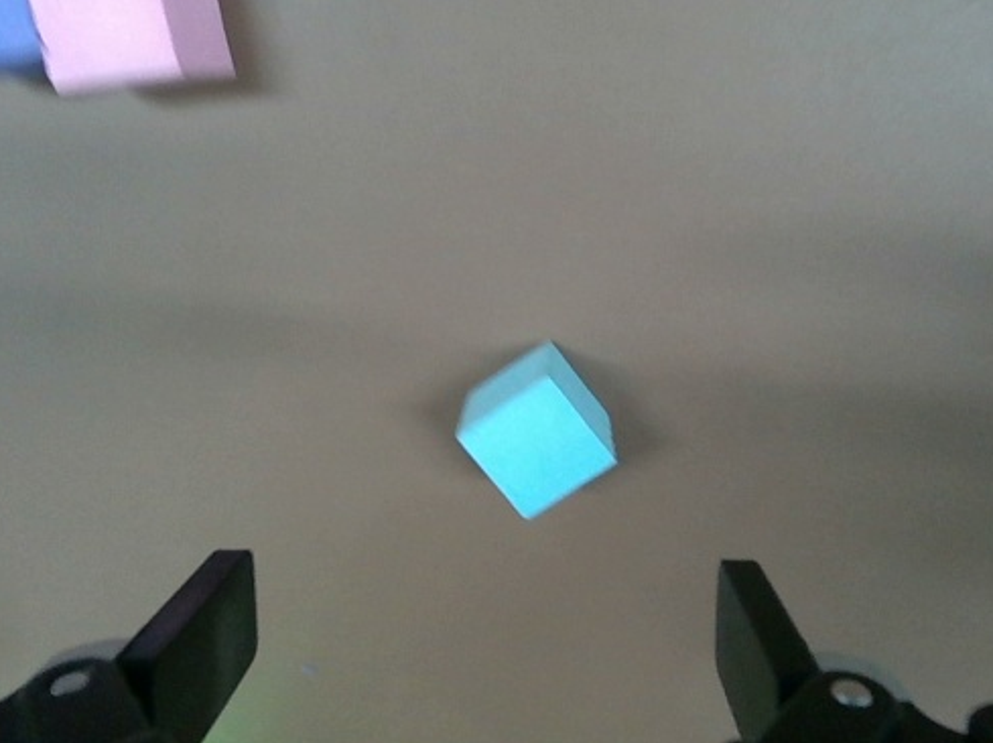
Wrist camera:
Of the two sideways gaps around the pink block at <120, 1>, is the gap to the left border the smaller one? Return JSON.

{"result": "yes"}

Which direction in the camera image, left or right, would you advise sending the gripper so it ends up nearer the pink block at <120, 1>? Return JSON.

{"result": "left"}

